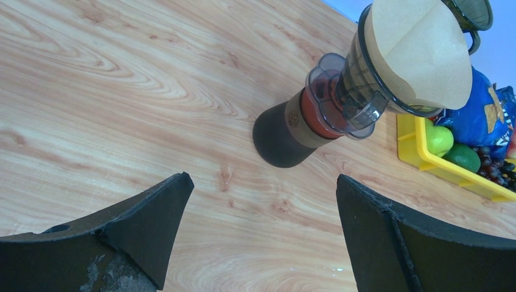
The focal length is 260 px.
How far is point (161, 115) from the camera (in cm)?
32.1
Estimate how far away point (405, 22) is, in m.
0.20
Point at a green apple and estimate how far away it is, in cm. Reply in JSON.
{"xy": [439, 136], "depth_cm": 45.8}
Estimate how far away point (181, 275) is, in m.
0.28
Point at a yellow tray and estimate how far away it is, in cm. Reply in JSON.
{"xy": [414, 154], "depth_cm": 46.7}
